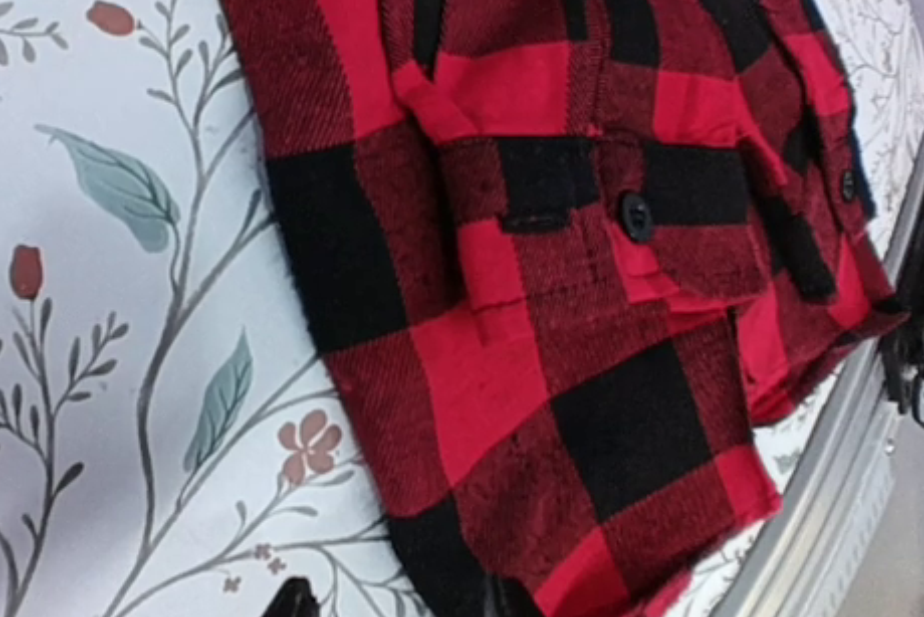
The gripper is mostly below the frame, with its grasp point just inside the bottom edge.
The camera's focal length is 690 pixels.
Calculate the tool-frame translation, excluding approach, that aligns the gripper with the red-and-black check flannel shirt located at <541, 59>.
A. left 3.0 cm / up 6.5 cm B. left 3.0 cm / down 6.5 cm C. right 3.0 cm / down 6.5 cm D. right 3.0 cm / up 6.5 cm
D
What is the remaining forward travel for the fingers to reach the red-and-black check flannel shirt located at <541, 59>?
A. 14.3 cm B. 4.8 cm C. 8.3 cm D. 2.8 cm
C
